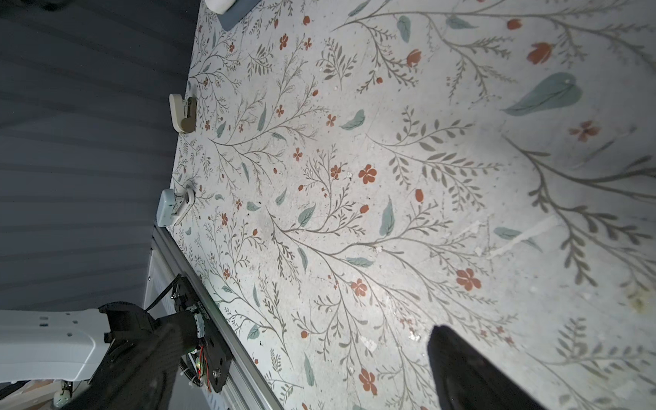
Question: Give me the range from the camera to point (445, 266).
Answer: 19.3 centimeters

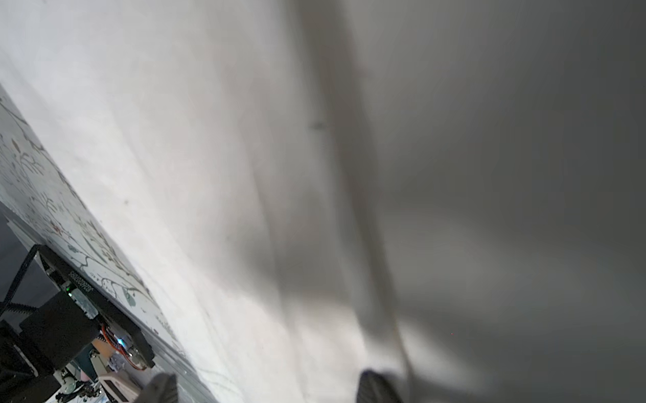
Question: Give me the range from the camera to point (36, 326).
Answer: 30.6 centimeters

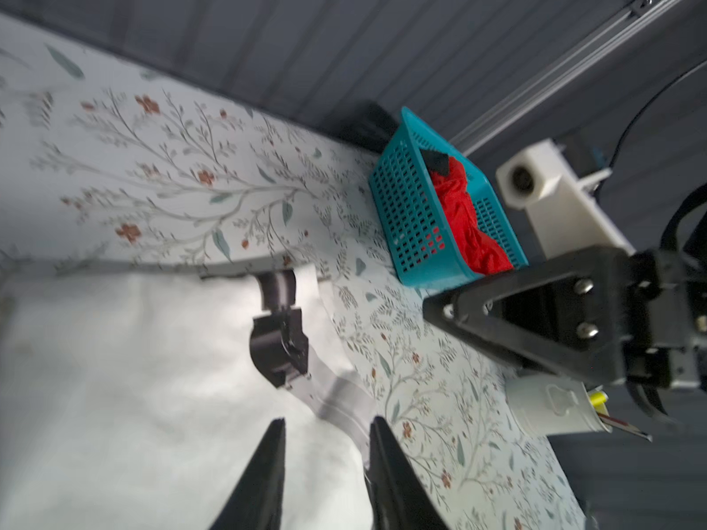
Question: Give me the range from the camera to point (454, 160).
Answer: 52.0 centimeters

